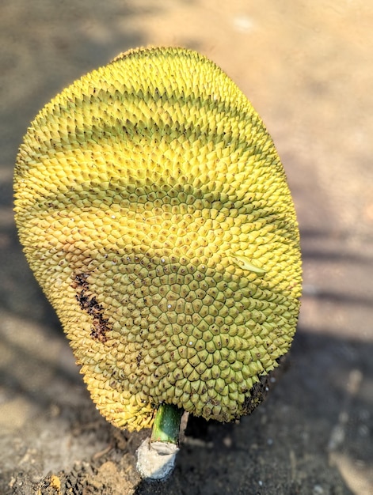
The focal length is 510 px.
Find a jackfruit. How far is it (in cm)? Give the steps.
Position in the image: (163, 235)
Endpoints: (122, 54), (201, 415)
Apparent size = sqrt((201 - 122)**2 + (415 - 54)**2) = 370 px
Real size ~ 37.1 cm
Distance from the camera = focal length * real size / apparent size = 510 * 37.1 / 370 = 51.1 cm
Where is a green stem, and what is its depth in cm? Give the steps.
Position in the image: (166, 425)
Endpoints: (163, 441), (170, 404)
Apparent size = sqrt((170 - 163)**2 + (441 - 404)**2) = 38 px
Real size ~ 3.7 cm
Distance from the camera = focal length * real size / apparent size = 510 * 3.7 / 38 = 49.7 cm
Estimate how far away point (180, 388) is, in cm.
48.0
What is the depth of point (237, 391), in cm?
48.5
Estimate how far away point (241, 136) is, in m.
0.550
